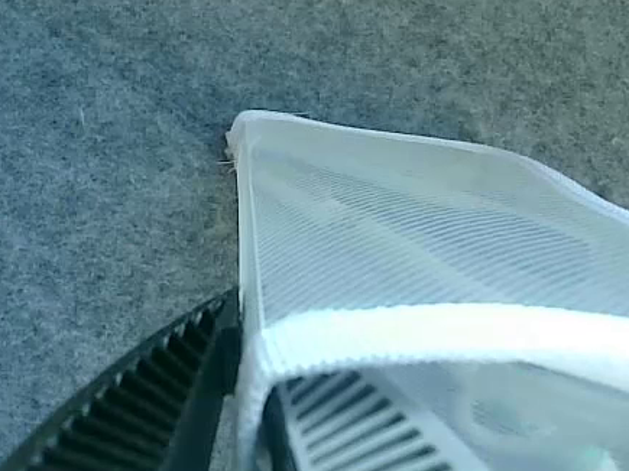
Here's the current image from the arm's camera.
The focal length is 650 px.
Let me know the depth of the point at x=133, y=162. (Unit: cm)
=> Estimated at 27.9 cm.
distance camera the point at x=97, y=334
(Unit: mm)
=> Close to 258 mm.
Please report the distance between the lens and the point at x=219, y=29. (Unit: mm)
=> It's roughly 305 mm from the lens.
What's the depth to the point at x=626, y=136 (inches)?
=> That's 13.3 in.
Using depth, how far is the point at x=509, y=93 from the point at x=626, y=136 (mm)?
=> Approximately 63 mm.
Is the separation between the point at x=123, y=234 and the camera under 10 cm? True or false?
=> false
